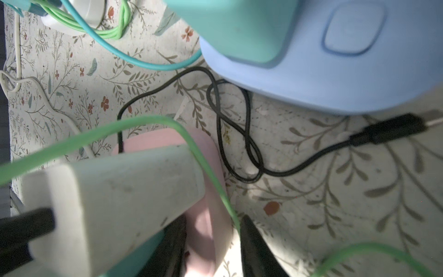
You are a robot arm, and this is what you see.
1. How far the fingers are from the pink socket at (x=205, y=216)? Tell me briefly.
1.3 centimetres from the fingertips.
